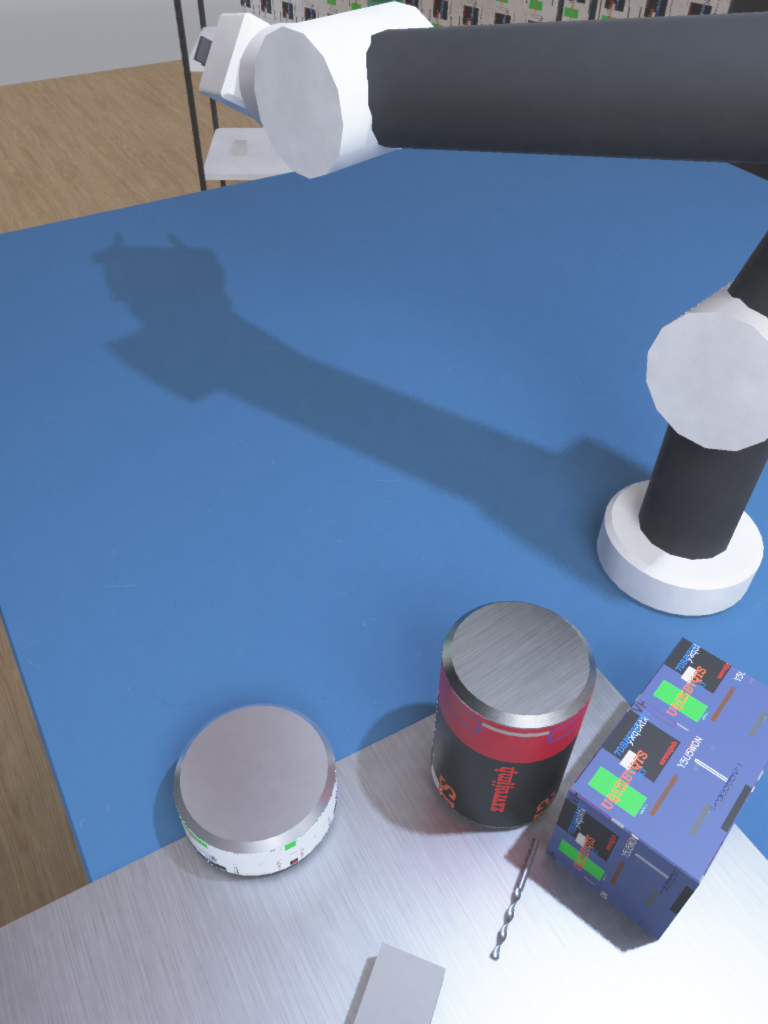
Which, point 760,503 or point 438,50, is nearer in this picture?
point 438,50

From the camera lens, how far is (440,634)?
1.748 feet

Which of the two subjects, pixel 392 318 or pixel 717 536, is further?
pixel 392 318

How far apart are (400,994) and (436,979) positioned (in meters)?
0.018

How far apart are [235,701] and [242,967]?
15.0cm

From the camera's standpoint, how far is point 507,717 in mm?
364

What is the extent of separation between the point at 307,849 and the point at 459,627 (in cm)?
14.2

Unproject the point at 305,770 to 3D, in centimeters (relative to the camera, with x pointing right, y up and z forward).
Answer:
(-4.1, -13.6, 42.3)

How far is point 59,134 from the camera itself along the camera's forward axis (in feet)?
11.235

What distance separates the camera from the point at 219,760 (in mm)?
426

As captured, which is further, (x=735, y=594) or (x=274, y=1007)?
(x=735, y=594)

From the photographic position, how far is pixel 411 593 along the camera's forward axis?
0.558 meters

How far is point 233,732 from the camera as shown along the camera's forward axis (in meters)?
0.438

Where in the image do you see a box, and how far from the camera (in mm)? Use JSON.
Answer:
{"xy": [666, 787], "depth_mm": 379}

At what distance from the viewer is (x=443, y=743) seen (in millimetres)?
414

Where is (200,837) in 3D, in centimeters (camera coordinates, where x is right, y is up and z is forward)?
(-9.1, -16.2, 40.0)

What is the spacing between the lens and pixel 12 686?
1.470 m

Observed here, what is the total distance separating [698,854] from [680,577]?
0.681 ft
